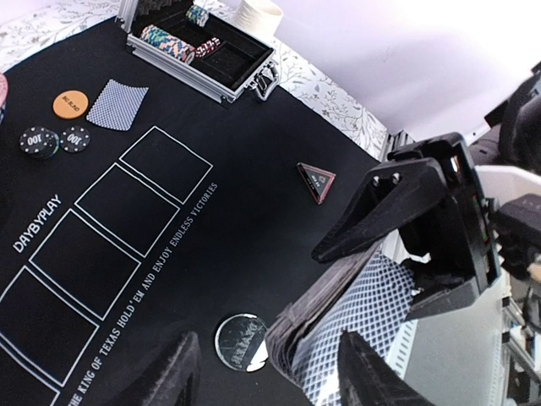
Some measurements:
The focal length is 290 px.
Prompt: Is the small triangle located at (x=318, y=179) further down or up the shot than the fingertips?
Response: up

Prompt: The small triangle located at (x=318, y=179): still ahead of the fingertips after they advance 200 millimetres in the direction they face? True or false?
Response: true

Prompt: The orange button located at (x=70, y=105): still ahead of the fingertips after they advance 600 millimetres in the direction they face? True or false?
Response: false

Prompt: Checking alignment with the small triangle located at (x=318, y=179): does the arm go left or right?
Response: right

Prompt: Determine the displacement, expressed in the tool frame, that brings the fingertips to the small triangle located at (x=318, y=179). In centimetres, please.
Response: right by 7.3 centimetres, then down by 6.9 centimetres, then forward by 33.6 centimetres

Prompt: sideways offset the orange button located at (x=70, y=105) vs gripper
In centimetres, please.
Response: left by 25.5 centimetres

